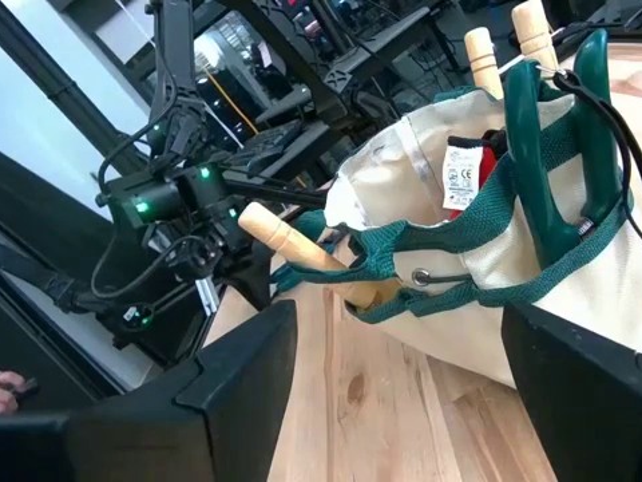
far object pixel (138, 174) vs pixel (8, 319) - pixel (8, 319)
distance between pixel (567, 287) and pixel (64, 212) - 344 centimetres
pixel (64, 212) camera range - 309 centimetres
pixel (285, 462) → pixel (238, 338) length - 30 centimetres
